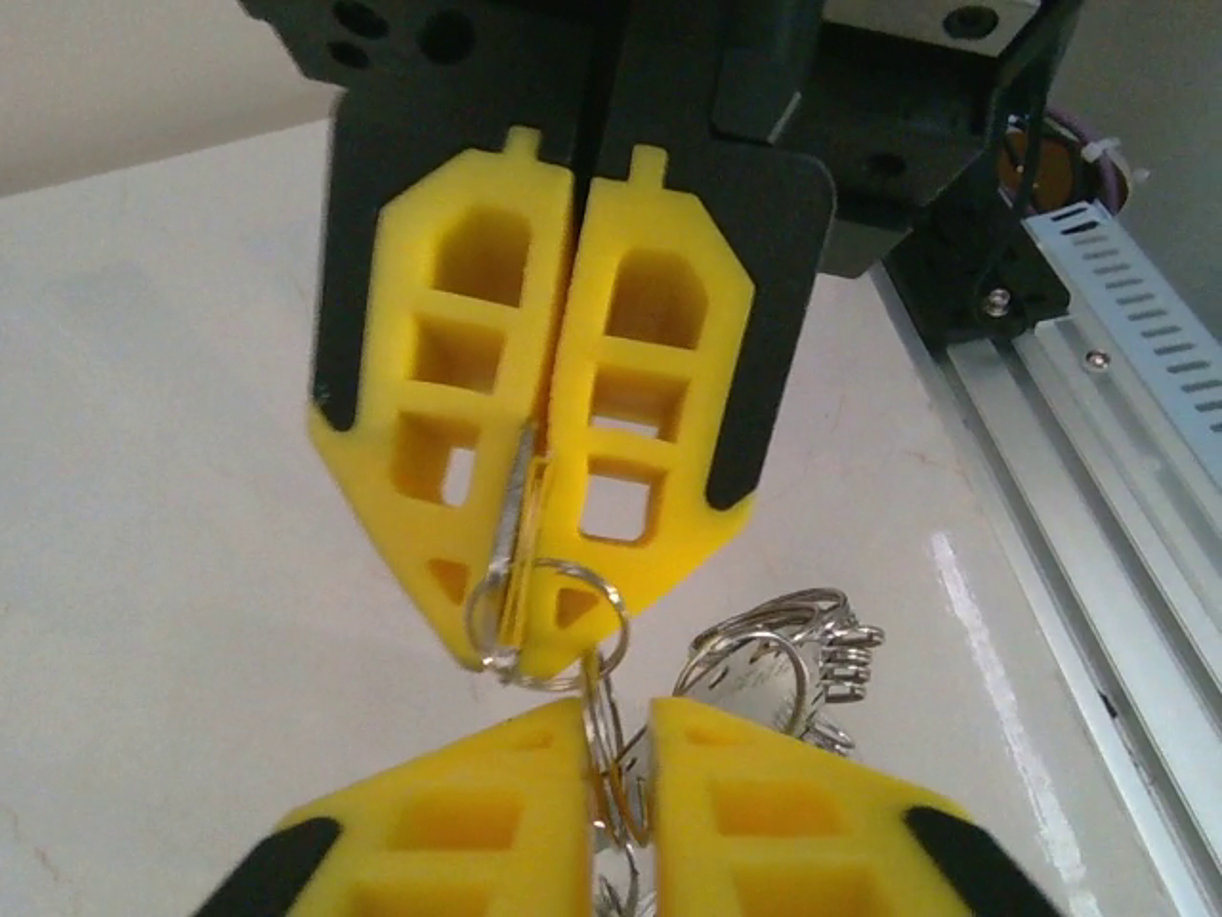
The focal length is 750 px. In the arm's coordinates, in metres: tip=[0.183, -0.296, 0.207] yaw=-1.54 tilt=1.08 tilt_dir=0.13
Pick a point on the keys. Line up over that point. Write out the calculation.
Keys: at (512, 520)
Spot straight below the gripper: (737, 896)
Error right in the image ≈ -0.007 m
Error up in the image ≈ 0.018 m
Image right, in the arm's axes = (cos(yaw), sin(yaw)) = (cos(-1.54), sin(-1.54)) = (0.031, -1.000)
Image up, in the arm's axes = (-sin(yaw), cos(yaw)) = (1.000, 0.031)
Move = error right × image right + error up × image up = -0.007 × (0.031, -1.000) + 0.018 × (1.000, 0.031) = (0.018, 0.008) m
New position = tip + move = (0.183, -0.296) + (0.018, 0.008) = (0.201, -0.288) m
Length of the move = √(0.018² + 0.008²) = 0.01970 m
Already lined up (within 0.02 m)? 0.01970 < 0.02, so yes
